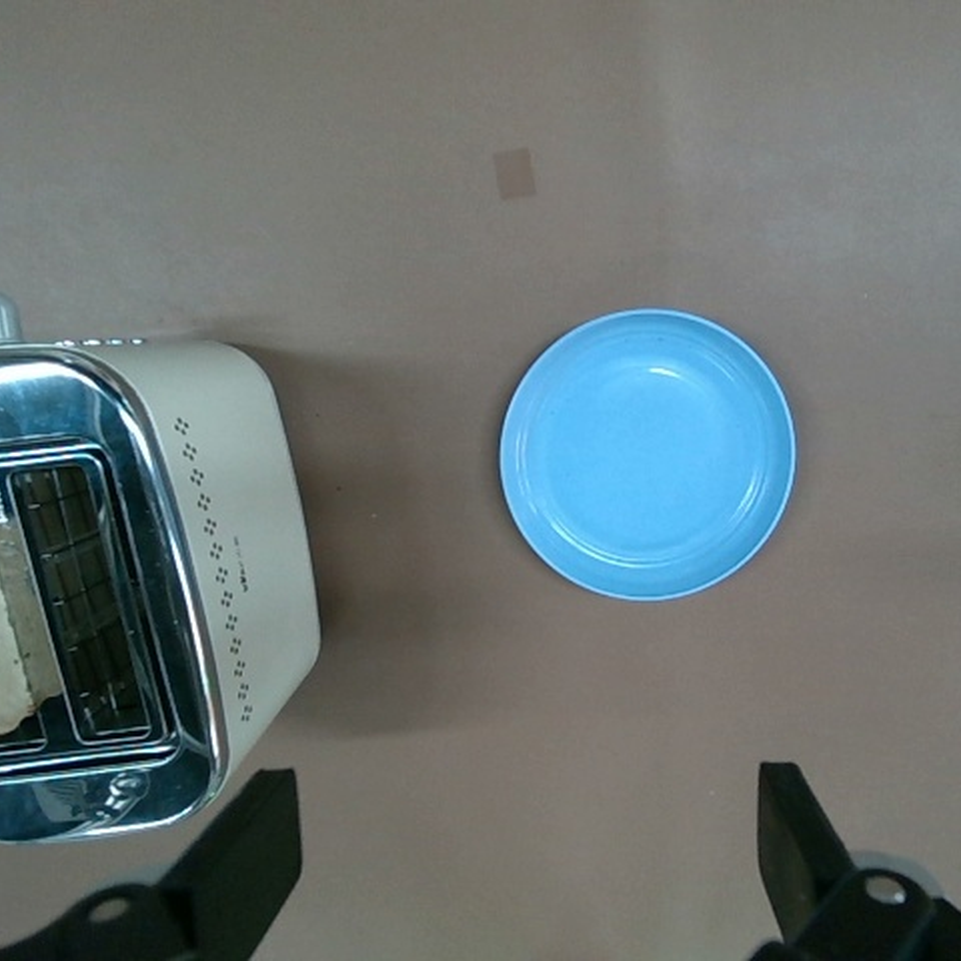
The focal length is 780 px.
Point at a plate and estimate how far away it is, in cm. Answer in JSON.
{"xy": [649, 429], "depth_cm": 53.3}
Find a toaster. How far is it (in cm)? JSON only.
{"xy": [133, 459], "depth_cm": 35.5}
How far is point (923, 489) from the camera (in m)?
0.555
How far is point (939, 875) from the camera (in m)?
0.621
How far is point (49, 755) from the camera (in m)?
0.386
